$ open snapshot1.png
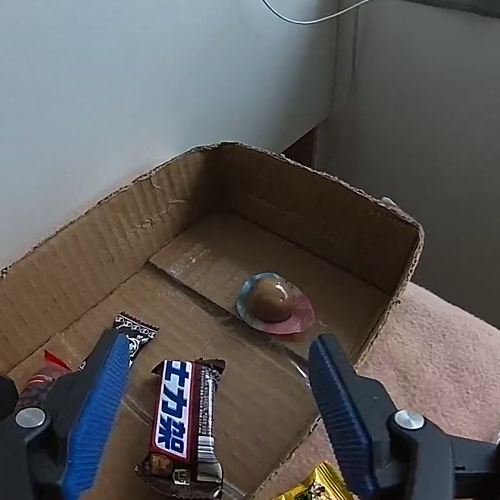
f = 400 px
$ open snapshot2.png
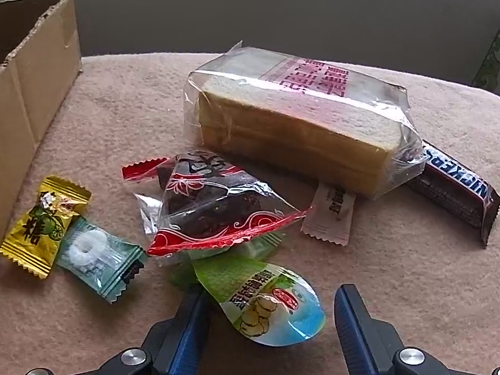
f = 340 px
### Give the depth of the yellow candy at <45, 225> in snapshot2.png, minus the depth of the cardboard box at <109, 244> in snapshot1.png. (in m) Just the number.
-0.134

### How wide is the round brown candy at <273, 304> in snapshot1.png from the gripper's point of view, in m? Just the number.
0.034

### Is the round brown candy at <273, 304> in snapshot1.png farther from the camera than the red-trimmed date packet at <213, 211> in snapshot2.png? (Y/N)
Y.

